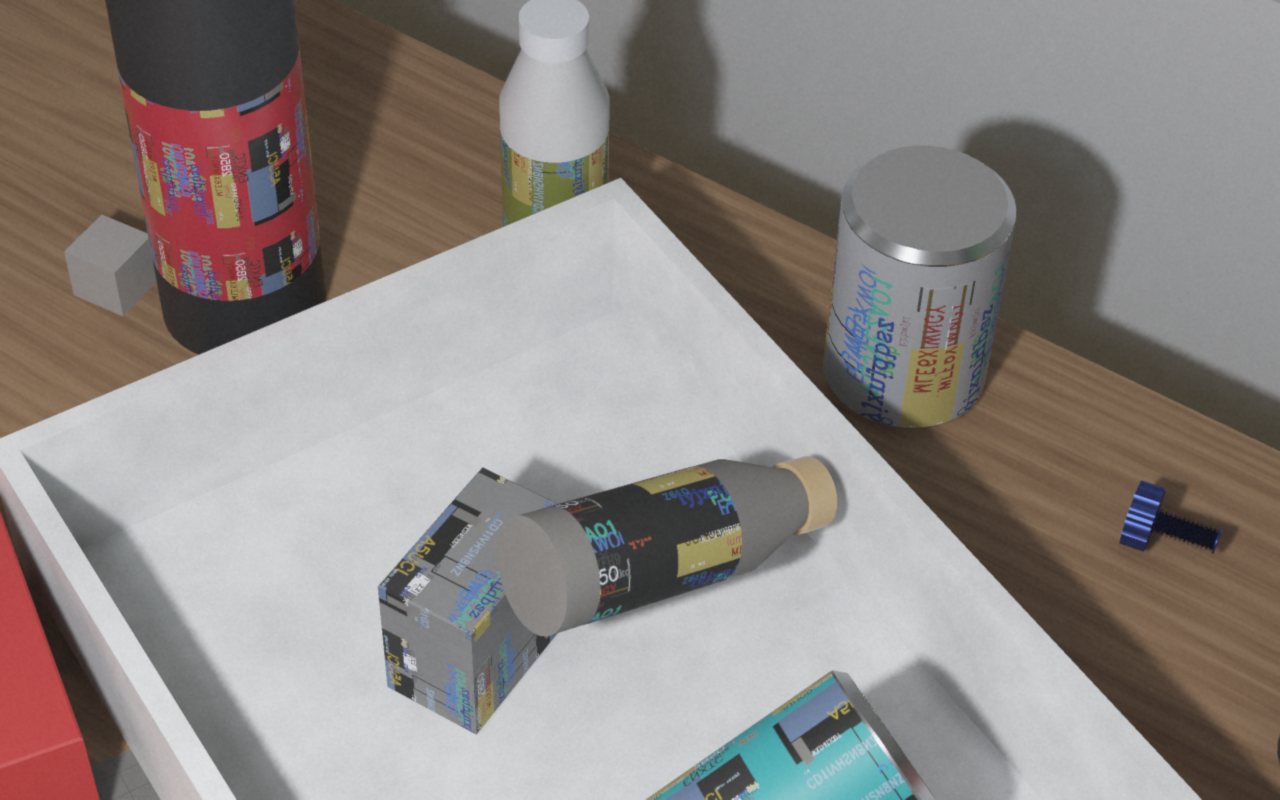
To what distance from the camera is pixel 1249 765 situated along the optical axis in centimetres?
94.4

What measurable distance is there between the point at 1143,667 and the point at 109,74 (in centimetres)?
60.3

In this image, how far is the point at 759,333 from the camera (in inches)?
39.15

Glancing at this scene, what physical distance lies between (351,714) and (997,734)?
0.257 metres

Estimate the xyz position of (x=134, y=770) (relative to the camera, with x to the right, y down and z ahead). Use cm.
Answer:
(-19.9, 14.6, 93.1)

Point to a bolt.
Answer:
(1156, 520)

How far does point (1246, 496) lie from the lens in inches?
40.90

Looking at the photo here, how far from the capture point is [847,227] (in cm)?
99.9

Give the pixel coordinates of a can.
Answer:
(917,285)

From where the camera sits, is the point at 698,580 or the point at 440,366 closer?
the point at 698,580

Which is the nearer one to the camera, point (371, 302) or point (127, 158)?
point (371, 302)

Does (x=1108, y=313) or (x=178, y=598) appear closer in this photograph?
(x=178, y=598)

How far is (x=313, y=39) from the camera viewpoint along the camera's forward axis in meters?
1.236

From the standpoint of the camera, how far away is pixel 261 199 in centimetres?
101.4

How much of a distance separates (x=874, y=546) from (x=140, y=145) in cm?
35.1

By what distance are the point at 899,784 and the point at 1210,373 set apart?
0.497 m

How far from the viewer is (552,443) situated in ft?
3.433

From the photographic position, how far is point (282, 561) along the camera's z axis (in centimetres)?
99.9

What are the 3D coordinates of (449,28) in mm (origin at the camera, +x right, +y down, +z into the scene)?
(-116, -225, 1437)
